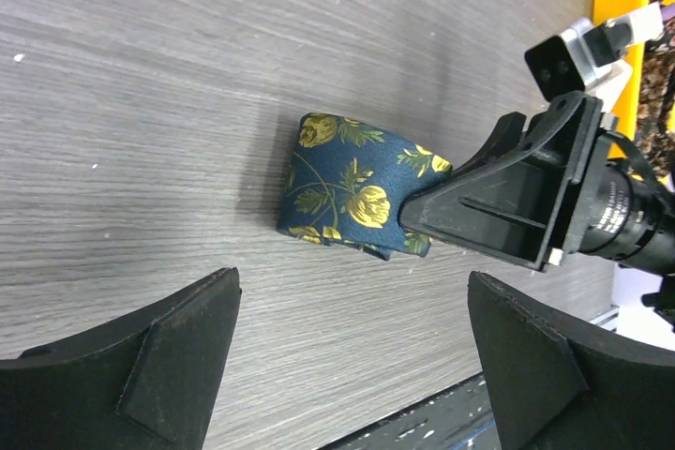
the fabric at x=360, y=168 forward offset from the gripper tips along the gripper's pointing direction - 7 cm
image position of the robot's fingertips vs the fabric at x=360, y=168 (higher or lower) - lower
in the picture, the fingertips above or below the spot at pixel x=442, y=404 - above
